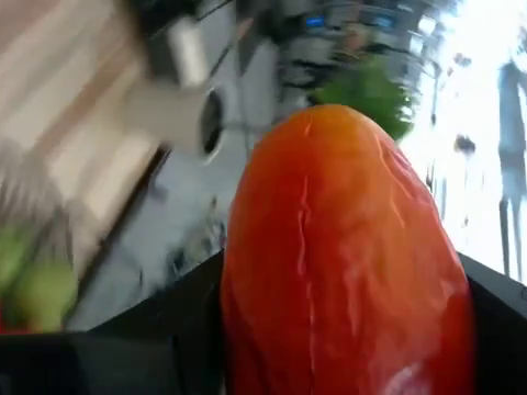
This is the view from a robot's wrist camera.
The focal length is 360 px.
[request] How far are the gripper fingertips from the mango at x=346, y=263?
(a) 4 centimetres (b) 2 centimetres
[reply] (a) 4 centimetres
